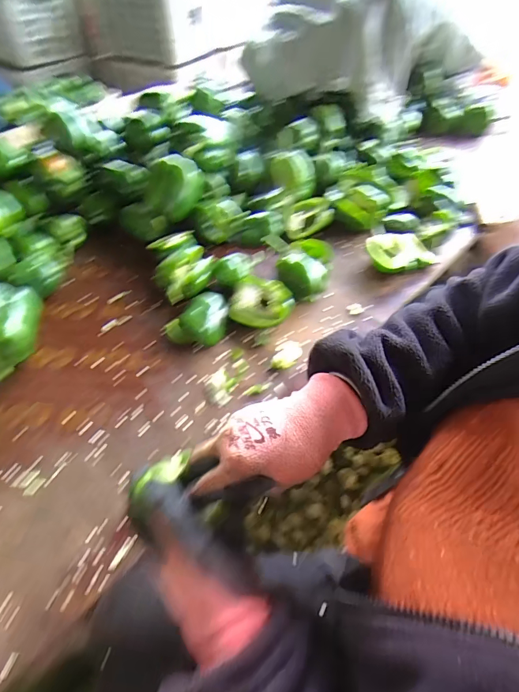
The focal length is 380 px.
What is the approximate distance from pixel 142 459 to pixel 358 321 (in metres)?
0.388

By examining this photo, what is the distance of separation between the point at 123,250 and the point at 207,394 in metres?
0.342

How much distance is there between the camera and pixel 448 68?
826mm

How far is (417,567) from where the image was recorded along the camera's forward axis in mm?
230

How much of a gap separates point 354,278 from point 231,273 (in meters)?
0.223

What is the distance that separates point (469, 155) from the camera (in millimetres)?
930

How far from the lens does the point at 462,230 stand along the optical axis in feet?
2.373

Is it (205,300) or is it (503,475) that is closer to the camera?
(503,475)

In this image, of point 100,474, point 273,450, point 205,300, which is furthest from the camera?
point 205,300

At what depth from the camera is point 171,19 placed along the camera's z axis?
51.30 inches

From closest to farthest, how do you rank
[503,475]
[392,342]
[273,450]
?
[503,475]
[273,450]
[392,342]

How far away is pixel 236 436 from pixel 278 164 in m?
0.623

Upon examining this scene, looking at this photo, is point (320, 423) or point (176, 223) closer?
point (320, 423)

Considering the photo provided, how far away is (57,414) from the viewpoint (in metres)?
0.516

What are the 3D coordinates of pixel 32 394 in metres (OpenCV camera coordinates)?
(-0.318, 0.067, 0.533)

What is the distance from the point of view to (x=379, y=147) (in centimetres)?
80.8

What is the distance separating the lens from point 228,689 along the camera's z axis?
0.227 metres

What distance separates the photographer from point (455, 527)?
0.234 m

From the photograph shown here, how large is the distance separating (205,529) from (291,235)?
579mm

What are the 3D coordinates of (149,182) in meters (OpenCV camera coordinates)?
(-0.204, -0.302, 0.705)

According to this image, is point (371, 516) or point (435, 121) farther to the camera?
point (435, 121)

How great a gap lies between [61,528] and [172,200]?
55.5cm

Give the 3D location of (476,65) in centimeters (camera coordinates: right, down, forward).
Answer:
(49.1, -63.7, 86.5)
